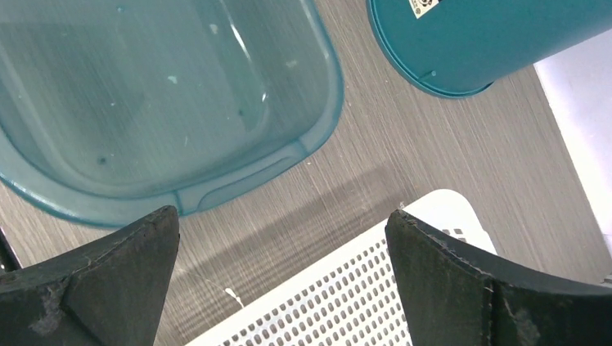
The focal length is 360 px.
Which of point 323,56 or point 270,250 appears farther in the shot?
point 323,56

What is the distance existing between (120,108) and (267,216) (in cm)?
18.3

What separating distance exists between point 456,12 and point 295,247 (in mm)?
295

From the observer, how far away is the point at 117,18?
1.117ft

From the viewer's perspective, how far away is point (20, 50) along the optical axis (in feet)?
1.008

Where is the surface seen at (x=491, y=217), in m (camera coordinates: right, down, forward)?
(0.257, 0.061, 0.502)

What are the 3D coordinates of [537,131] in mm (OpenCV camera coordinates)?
(352, -63, 551)

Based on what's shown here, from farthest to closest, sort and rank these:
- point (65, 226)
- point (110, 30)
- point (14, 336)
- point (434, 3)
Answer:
point (434, 3) > point (110, 30) > point (65, 226) > point (14, 336)

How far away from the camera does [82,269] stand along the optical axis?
0.262 ft

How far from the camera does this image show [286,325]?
37.4cm

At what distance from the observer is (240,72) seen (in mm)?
384

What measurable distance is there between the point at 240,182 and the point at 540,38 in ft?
1.070

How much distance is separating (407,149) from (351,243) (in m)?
0.201

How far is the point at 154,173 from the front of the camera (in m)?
0.342

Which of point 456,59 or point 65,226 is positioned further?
point 456,59

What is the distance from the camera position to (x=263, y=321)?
0.364m

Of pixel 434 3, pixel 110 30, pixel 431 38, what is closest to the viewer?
pixel 110 30

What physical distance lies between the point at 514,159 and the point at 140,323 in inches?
21.78

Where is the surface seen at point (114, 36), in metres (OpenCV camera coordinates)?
(-0.189, -0.135, 0.338)

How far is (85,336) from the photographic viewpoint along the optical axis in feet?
0.258

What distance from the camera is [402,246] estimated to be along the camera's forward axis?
0.431 ft

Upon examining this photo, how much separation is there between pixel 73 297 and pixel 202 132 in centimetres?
30.2

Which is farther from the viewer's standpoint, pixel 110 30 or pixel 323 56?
pixel 323 56
